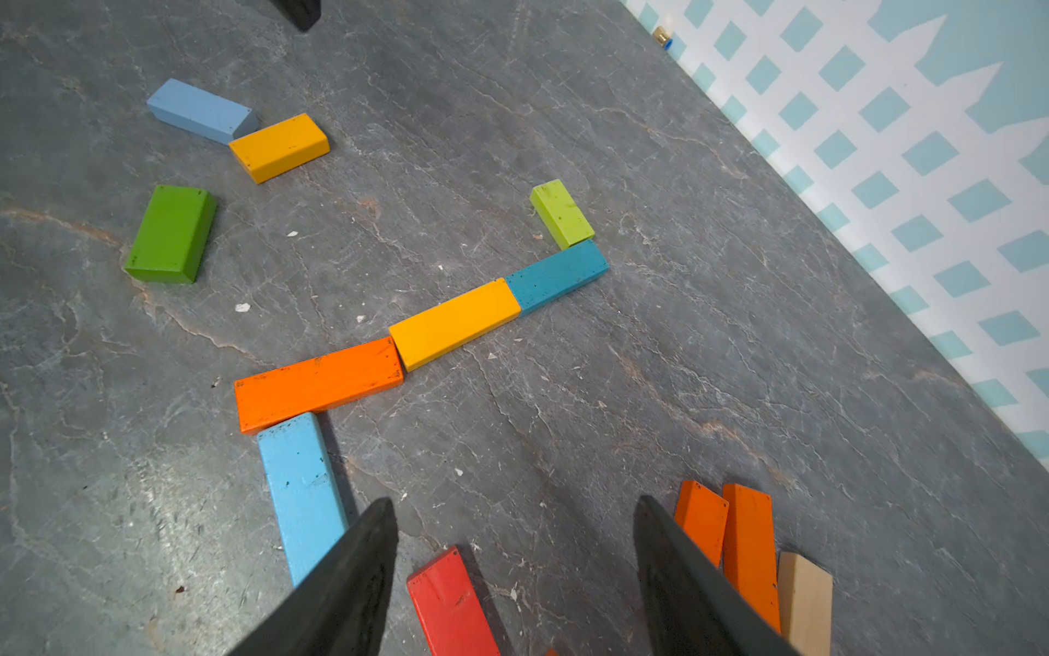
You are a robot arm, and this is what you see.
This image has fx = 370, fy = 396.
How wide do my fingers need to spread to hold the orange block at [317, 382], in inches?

1.2 in

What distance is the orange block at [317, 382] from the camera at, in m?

0.222 m

